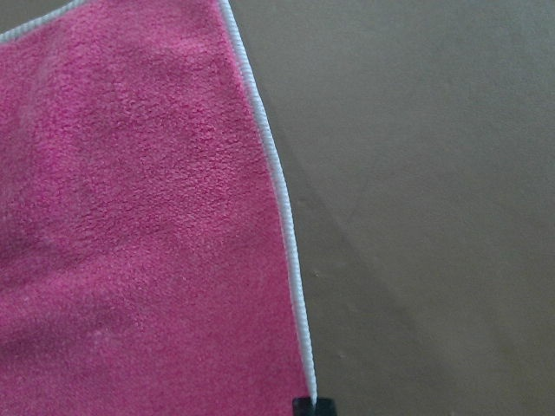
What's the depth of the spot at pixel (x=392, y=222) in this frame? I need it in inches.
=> 7.7
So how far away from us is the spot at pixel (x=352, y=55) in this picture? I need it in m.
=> 0.200
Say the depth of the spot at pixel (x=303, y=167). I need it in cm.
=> 20.1
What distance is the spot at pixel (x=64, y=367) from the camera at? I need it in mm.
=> 210
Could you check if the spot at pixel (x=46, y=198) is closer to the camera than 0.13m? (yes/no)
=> No.
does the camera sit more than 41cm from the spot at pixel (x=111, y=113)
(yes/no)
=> No.
